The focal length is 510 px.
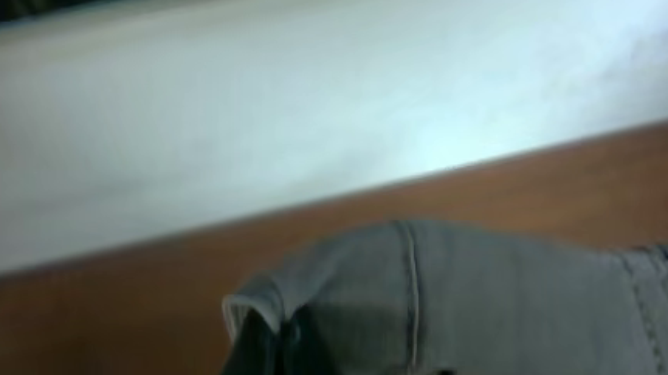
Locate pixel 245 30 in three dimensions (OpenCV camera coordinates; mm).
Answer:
(-109, -193, 600)

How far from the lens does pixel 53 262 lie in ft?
2.61

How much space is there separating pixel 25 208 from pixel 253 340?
77.0 cm

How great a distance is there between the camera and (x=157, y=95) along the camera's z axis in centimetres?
63.0

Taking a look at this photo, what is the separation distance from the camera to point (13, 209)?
0.70 metres

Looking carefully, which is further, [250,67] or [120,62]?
[250,67]

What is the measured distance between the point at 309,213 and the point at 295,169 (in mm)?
85

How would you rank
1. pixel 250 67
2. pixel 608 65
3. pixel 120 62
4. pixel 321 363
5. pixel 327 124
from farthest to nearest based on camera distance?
pixel 608 65 → pixel 327 124 → pixel 250 67 → pixel 120 62 → pixel 321 363

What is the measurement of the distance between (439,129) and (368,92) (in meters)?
0.15

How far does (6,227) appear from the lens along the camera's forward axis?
0.72 metres

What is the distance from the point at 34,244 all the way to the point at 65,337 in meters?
0.16

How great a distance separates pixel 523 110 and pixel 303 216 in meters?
0.39

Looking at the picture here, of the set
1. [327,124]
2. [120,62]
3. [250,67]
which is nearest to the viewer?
[120,62]

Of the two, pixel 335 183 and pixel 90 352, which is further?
pixel 335 183

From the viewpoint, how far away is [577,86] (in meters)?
0.82

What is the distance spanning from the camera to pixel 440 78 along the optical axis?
73.8 cm

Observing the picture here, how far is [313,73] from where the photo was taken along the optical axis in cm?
67.2

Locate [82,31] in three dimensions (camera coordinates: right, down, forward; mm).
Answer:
(-290, -180, 545)

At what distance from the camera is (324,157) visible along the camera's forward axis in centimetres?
79.1

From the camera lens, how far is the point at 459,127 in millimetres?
821

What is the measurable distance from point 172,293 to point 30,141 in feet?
0.97

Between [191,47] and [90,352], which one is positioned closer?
[191,47]

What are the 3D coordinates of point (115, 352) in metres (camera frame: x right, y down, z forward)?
(-0.304, 0.230, 0.688)
